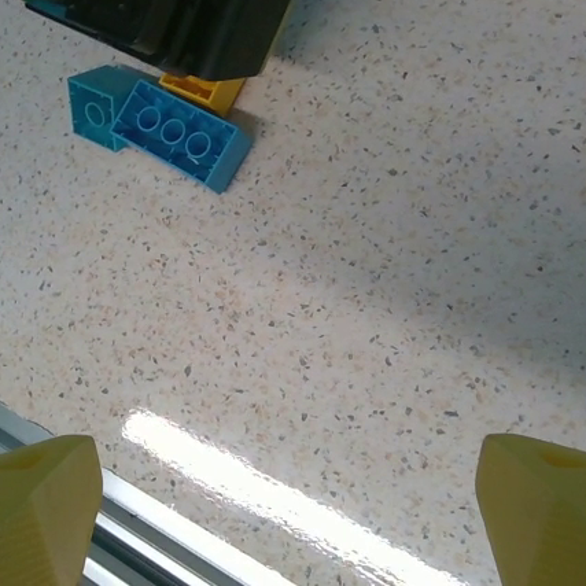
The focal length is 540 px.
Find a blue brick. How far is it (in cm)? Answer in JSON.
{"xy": [181, 133], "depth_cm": 27.0}
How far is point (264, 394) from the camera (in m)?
0.253
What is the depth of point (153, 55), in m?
0.186
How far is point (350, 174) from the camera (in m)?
0.257
